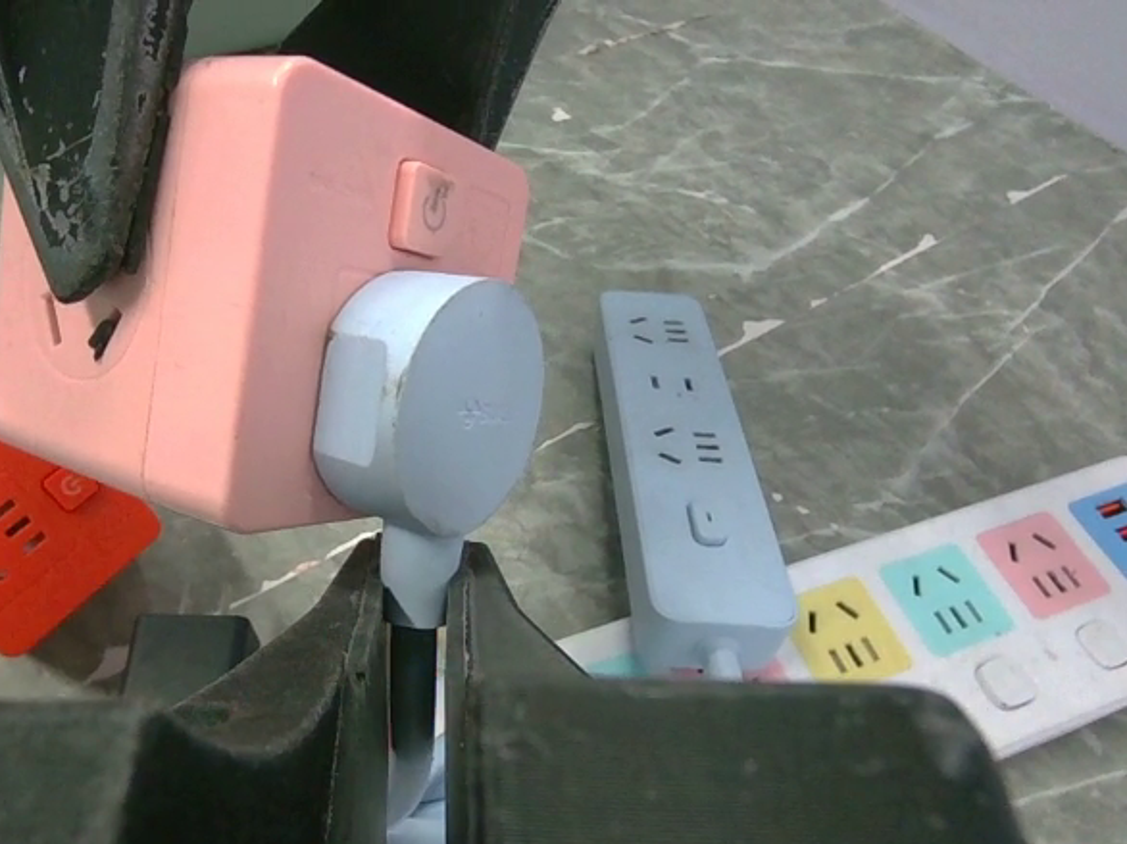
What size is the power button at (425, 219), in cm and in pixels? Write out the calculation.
True size ~ 1.2 cm
Edge pixels: (420, 255), (433, 168)
Size in the image = sqrt((433 - 420)**2 + (255 - 168)**2) = 88 px
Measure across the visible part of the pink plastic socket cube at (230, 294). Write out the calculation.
True size ~ 6.1 cm
Edge pixels: (131, 493), (340, 75)
Size in the image = sqrt((340 - 131)**2 + (493 - 75)**2) = 467 px
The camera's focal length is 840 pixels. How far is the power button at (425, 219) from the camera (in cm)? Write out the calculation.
Depth = focal length * true size / size in the image = 840 * 1.2 / 88 = 11.5 cm
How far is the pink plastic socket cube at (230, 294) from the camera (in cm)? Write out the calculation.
Depth = focal length * true size / size in the image = 840 * 6.1 / 467 = 11.0 cm
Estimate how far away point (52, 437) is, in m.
0.121
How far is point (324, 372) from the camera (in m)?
0.110
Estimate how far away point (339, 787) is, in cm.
7.8
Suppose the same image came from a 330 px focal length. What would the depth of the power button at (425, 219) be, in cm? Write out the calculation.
Depth = focal length * true size / size in the image = 330 * 1.2 / 88 = 4.5 cm
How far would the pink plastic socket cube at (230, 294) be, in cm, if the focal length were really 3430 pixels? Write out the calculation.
Depth = focal length * true size / size in the image = 3430 * 6.1 / 467 = 44.8 cm
